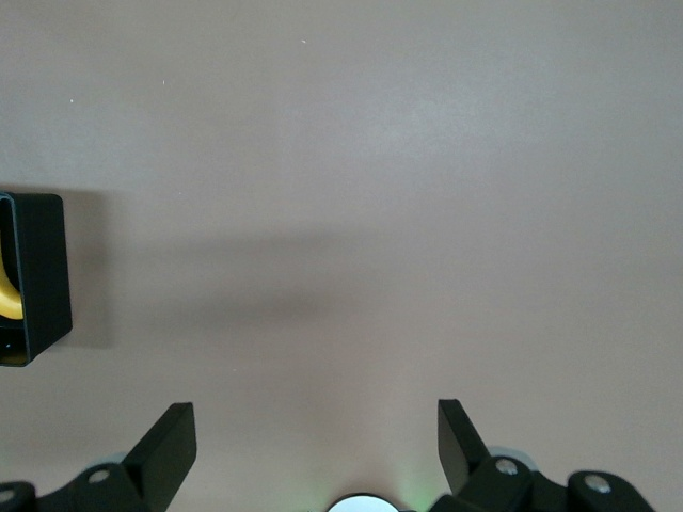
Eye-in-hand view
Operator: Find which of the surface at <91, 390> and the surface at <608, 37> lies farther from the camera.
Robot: The surface at <91, 390>.
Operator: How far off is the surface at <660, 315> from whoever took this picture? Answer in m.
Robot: 0.615 metres.
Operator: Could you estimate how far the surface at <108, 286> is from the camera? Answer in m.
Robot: 0.648 metres.
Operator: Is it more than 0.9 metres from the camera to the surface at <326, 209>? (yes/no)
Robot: No.
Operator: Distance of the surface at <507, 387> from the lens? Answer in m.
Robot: 0.649 metres.
